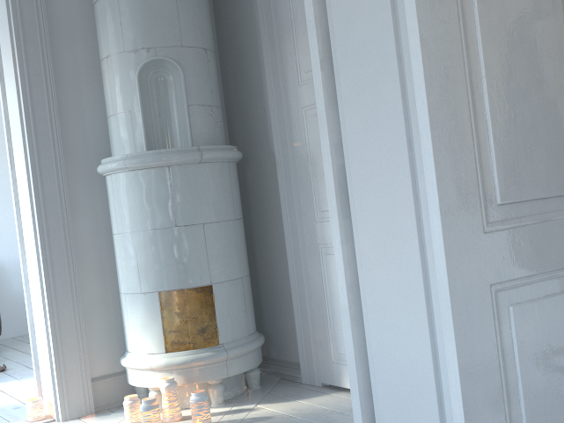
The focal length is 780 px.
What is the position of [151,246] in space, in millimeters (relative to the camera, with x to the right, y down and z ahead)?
(-657, 178, 4029)

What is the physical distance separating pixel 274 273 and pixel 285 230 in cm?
38

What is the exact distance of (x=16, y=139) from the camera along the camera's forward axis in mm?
4325

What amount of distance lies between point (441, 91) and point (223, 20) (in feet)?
11.1

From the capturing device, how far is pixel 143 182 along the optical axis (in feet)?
13.2

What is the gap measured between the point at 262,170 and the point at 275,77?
59cm

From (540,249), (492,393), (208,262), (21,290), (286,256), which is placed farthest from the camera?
(21,290)

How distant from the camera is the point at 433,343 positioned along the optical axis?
5.49 ft

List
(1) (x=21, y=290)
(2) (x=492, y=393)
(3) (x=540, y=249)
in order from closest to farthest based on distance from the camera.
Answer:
(2) (x=492, y=393) → (3) (x=540, y=249) → (1) (x=21, y=290)

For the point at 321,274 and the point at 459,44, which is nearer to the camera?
the point at 459,44

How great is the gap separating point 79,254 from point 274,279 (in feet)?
3.58

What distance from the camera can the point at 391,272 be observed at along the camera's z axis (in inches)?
68.9

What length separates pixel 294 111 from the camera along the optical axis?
163 inches

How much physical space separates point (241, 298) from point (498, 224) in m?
2.64

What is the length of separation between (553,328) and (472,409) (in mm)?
309

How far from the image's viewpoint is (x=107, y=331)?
4418 millimetres

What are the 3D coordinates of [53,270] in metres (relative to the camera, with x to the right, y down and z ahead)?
(-1.20, 0.31, 4.23)

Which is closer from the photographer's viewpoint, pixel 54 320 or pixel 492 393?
pixel 492 393

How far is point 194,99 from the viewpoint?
413 centimetres

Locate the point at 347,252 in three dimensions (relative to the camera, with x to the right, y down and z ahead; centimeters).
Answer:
(16, 10, 190)

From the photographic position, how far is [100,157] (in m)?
4.45

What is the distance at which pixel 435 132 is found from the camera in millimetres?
1589

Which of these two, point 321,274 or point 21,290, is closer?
point 321,274
